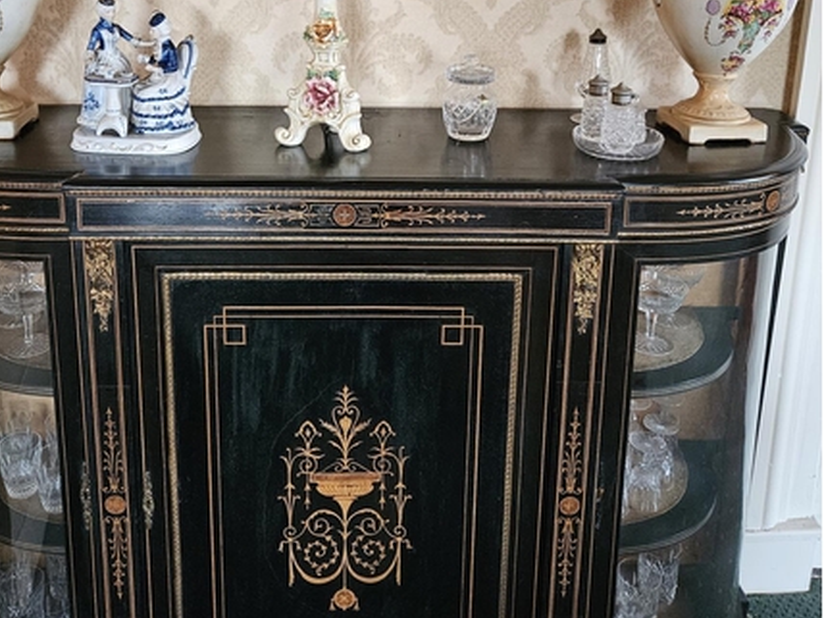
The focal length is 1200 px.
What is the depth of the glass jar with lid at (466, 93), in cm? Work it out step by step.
Endpoints: (469, 55), (469, 142)
True size ≈ 14.9 cm
Apparent size = 142 − 55 = 87 px
Depth = focal length × true size / apparent size = 1200 × 14.9 / 87 = 205.5 cm
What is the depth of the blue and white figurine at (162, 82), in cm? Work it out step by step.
Endpoints: (160, 11), (160, 137)
True size ≈ 20.8 cm
Apparent size = 137 − 11 = 126 px
Depth = focal length × true size / apparent size = 1200 × 20.8 / 126 = 198.1 cm
